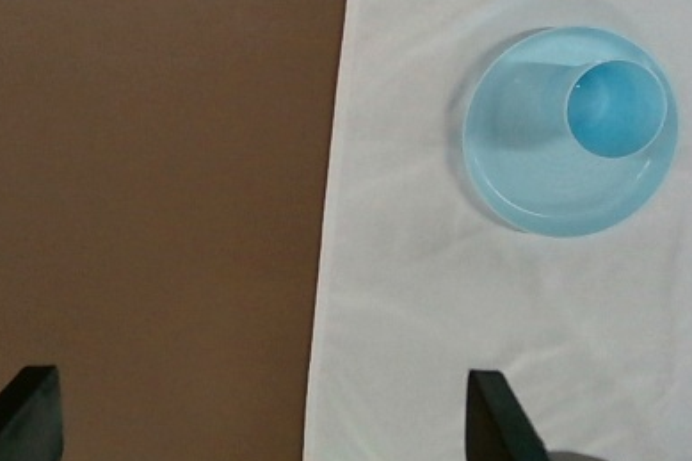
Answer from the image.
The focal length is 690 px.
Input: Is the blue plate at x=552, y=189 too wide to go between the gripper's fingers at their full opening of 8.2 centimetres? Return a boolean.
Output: true
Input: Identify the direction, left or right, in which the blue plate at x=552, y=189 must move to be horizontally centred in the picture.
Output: left
